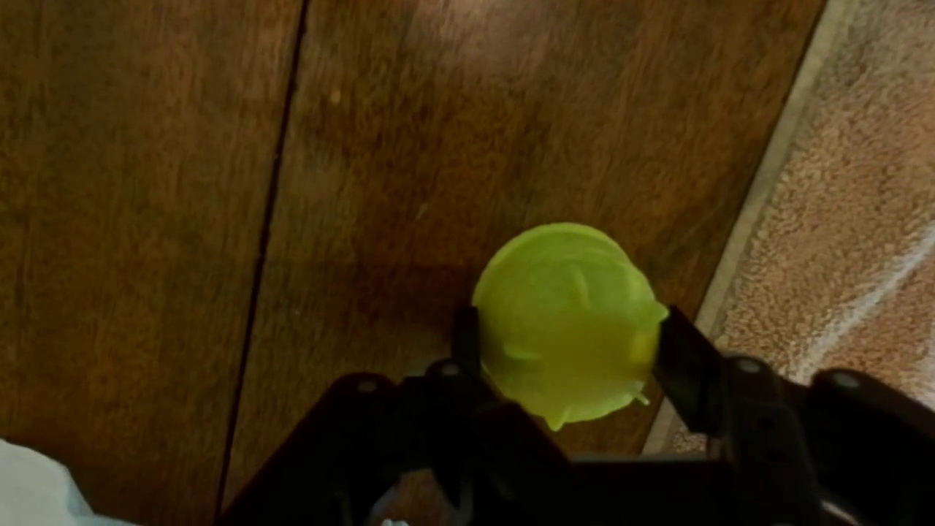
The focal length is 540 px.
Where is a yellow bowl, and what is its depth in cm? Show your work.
Location: (573, 313)
Endpoints: (537, 227), (601, 416)
Apparent size = √((601 − 537)² + (416 − 227)²) = 200 px
Physical size ≈ 5.7 cm
Depth = focal length × physical size ÷ apparent size = 540 × 5.7 ÷ 200 = 15.4 cm
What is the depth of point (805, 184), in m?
0.17
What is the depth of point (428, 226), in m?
0.17
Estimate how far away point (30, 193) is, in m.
0.15
